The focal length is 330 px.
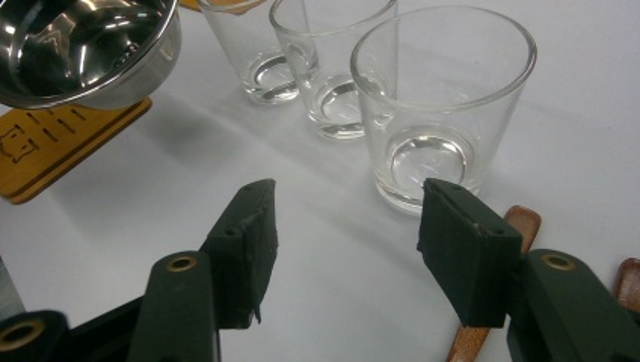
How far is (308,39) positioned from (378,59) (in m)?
0.04

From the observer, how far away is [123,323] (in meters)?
0.06

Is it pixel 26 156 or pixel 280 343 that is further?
pixel 26 156

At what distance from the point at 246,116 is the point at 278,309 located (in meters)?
0.16

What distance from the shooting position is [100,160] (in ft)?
0.91

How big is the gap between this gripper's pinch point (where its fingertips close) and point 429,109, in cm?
4.5

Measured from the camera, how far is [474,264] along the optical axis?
2.85 inches

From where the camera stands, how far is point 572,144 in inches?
7.65

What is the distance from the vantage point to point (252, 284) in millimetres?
74

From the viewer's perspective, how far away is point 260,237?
8.1cm

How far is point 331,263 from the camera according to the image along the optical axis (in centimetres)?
18.1

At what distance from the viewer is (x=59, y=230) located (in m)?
0.24

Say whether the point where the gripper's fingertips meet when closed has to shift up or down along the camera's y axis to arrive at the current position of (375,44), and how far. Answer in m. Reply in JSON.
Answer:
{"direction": "up", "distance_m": 0.073}

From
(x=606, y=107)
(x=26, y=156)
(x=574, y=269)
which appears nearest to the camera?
(x=574, y=269)

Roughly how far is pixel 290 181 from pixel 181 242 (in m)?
0.08

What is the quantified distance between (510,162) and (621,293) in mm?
83

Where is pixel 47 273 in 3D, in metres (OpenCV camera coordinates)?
(-0.182, 0.062, 0.217)

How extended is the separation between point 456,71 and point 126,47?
0.22 metres

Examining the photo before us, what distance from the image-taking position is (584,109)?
8.18 inches

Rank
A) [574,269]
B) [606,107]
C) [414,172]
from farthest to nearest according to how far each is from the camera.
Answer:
[606,107] → [414,172] → [574,269]

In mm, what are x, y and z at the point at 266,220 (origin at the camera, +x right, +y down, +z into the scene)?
(-14, 10, 86)

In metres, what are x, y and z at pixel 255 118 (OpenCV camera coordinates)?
(-0.052, -0.052, 0.268)

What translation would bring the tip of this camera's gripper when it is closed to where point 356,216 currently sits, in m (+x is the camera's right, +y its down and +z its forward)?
(0.013, 0.014, 0.083)

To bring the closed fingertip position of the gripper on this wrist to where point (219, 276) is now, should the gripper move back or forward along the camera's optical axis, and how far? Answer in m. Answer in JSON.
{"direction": "back", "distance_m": 0.041}

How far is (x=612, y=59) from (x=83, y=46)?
37.4cm

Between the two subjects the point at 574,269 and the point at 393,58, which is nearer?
the point at 574,269
